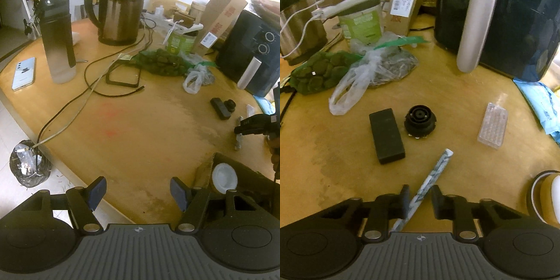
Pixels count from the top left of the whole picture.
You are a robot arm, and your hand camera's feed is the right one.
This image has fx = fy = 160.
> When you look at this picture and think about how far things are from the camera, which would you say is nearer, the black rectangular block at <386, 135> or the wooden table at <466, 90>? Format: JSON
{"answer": "black rectangular block"}
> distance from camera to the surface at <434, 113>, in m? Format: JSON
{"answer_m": 0.217}
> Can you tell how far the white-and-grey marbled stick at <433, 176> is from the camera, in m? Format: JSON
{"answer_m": 0.162}
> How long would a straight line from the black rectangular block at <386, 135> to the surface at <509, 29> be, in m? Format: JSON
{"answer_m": 0.243}
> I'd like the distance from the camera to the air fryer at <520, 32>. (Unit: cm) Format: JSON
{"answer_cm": 17.2}
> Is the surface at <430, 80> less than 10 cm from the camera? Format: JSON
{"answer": false}
